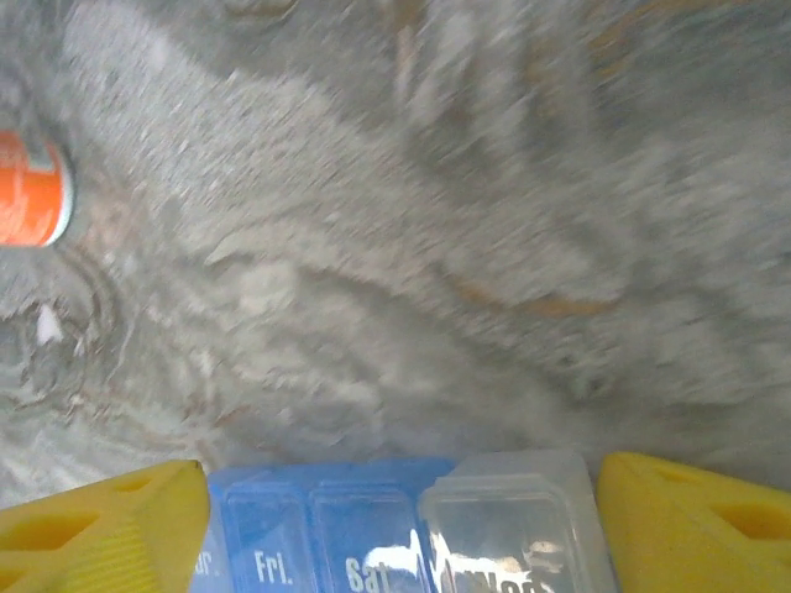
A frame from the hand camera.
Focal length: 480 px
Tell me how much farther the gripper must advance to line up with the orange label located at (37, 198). about 4.3 in
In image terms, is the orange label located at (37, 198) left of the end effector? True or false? true
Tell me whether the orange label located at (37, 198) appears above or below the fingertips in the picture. above
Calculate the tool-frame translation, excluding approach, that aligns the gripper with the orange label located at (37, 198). left 5.4 in and up 1.1 in
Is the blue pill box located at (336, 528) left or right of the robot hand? left
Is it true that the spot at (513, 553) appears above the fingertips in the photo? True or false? false
